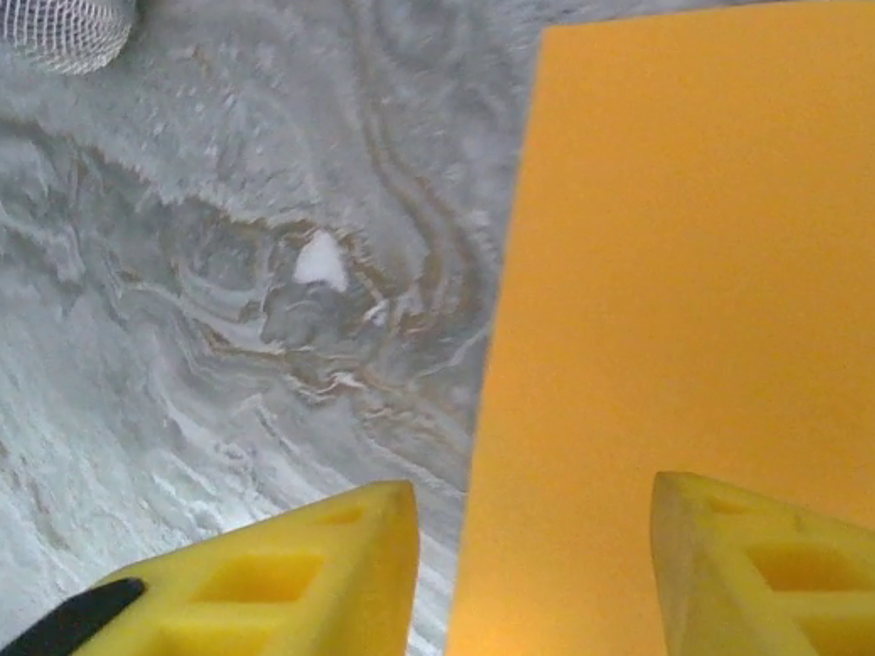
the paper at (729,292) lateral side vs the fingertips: Right.
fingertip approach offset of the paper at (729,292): 6 cm.
